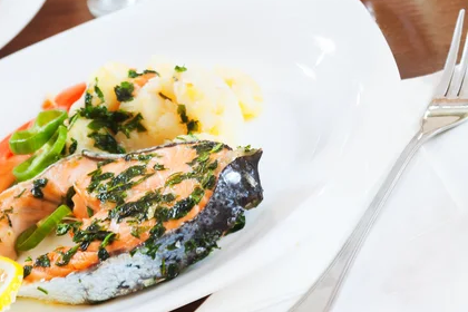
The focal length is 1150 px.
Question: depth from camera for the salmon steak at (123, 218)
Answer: 514 mm.

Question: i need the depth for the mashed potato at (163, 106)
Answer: 590 mm.

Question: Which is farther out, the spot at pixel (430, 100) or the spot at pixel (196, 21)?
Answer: The spot at pixel (196, 21).

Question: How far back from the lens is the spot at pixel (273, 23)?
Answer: 632 mm.

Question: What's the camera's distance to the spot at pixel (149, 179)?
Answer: 530 mm.

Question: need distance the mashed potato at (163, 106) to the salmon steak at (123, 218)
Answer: 93 mm.

